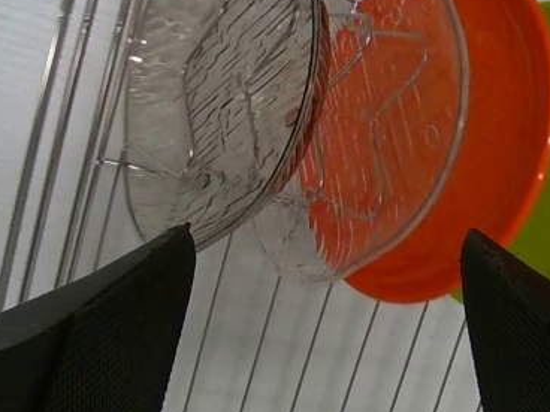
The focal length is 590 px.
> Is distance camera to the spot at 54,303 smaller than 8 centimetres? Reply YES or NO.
NO
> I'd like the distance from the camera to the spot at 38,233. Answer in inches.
The camera is 12.2 inches from the spot at 38,233.
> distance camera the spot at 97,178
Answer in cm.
30.8 centimetres, roughly.
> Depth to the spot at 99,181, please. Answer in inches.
About 12.2 inches from the camera.
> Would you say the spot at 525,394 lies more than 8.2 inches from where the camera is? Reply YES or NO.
NO
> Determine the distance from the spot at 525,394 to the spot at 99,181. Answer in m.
It comes to 0.257 metres.
